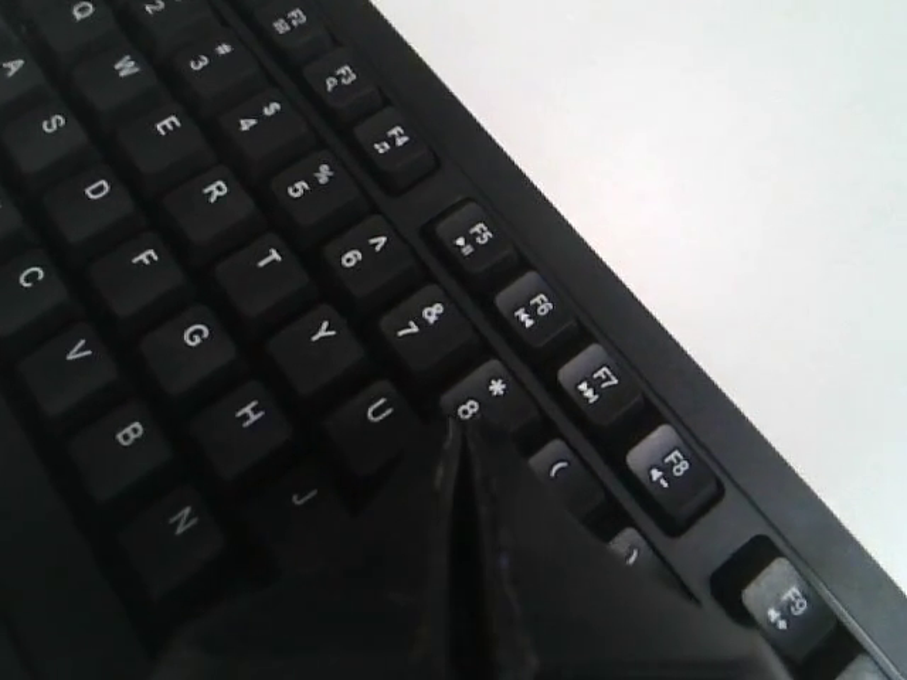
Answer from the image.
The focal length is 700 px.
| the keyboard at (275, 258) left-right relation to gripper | left |
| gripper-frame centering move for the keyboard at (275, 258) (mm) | 36 to the left, 35 up |
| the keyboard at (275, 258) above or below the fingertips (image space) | above |
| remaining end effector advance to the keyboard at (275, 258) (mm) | 32 |
